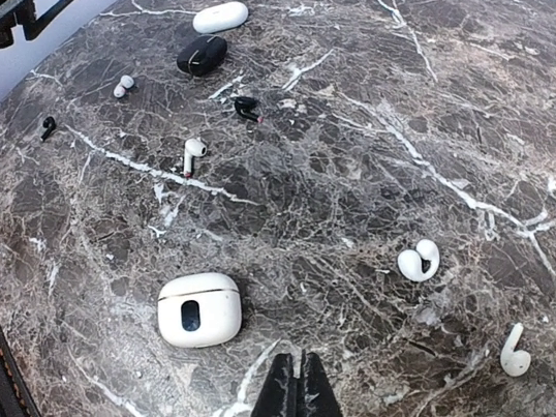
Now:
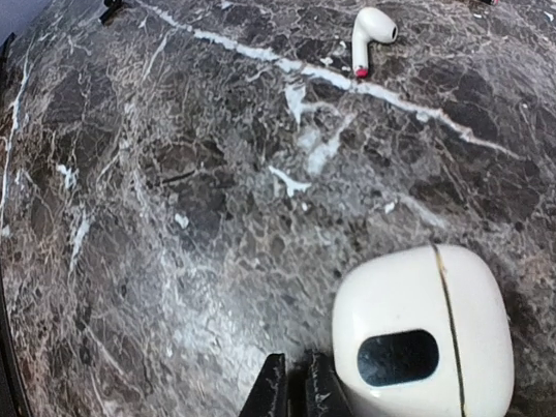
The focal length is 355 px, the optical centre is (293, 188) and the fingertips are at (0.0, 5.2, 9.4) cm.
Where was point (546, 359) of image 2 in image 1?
[272, 290]
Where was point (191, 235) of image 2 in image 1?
[115, 262]
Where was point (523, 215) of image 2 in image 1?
[257, 230]
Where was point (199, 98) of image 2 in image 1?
[113, 194]
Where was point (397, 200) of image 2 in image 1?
[202, 232]
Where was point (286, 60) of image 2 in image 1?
[154, 170]
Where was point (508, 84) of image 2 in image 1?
[258, 168]
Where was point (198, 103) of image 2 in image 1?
[112, 197]
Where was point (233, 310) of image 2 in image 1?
[136, 292]
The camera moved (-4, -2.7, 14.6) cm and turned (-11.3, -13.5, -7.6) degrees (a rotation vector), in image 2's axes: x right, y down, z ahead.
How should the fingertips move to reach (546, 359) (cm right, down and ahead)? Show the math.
Same point in image 1: (272, 290)
Lens distortion: too large to triangulate
Depth ≈ 7.6 cm
Right of the camera ≈ 7.2 cm
Down from the camera ≈ 4.9 cm
From the fingertips = (right, down, depth) - fingertips = (7.2, 4.9, 7.6) - (0.0, 5.2, 9.4) = (7.2, -0.3, -1.8) cm
Between the fingers? no
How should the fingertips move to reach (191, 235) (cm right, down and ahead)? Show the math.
Same point in image 1: (115, 262)
Lens distortion: too large to triangulate
Depth ≈ 13.1 cm
Right of the camera ≈ -3.9 cm
Down from the camera ≈ 1.8 cm
From the fingertips = (right, down, depth) - fingertips = (-3.9, 1.8, 13.1) - (0.0, 5.2, 9.4) = (-3.9, -3.4, 3.7) cm
Between the fingers? no
